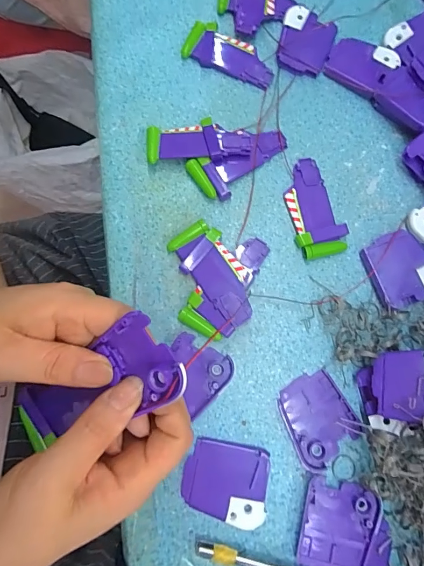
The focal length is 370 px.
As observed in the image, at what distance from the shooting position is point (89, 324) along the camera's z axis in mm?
217

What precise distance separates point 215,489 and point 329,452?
88mm

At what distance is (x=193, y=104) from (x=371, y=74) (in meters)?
0.171

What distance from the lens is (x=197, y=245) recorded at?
30.7 cm

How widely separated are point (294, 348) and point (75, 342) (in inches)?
6.49

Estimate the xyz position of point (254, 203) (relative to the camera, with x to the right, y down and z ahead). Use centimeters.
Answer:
(4.0, -7.2, 32.1)

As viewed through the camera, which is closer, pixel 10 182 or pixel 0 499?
pixel 0 499

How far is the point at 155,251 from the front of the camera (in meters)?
0.319

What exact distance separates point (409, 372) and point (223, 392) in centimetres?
14.0

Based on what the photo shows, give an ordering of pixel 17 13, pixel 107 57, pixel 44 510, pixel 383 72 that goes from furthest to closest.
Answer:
pixel 17 13
pixel 107 57
pixel 383 72
pixel 44 510

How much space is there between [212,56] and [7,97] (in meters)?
0.640

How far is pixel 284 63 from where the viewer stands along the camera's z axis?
33.7cm

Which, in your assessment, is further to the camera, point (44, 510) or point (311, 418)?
point (311, 418)

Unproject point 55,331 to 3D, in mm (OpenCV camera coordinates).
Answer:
(-85, 25, 218)

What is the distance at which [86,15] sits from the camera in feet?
2.027

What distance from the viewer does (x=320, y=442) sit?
28.3 centimetres

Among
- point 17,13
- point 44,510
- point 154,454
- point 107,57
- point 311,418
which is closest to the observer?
point 44,510

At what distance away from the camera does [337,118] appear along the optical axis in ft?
1.090

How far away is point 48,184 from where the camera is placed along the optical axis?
0.734 m

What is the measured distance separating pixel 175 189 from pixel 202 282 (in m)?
0.089

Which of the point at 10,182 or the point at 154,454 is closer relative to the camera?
the point at 154,454

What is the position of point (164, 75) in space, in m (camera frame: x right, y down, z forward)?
(-0.042, -0.200, 0.349)

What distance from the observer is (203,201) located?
32.5 centimetres
